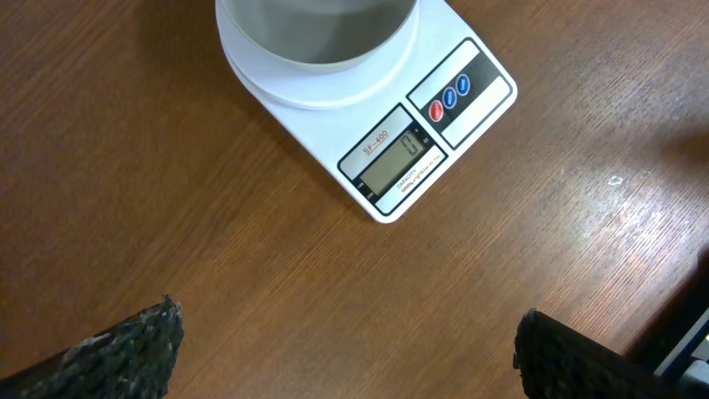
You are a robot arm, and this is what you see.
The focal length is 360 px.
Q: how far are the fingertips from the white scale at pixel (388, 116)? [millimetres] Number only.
201

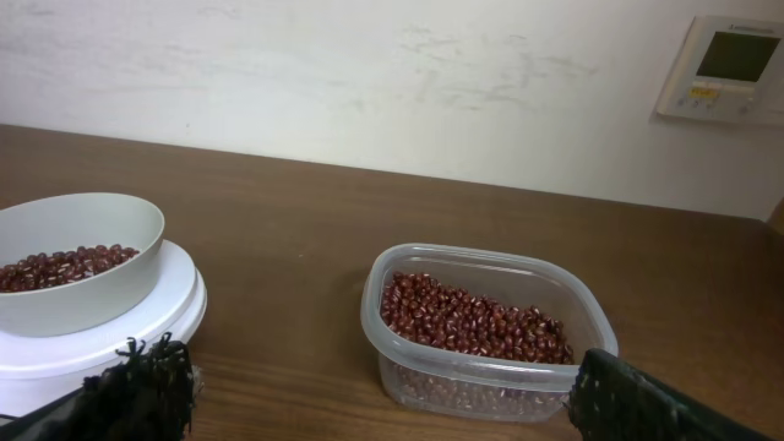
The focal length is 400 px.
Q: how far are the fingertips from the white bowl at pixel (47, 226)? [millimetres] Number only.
331

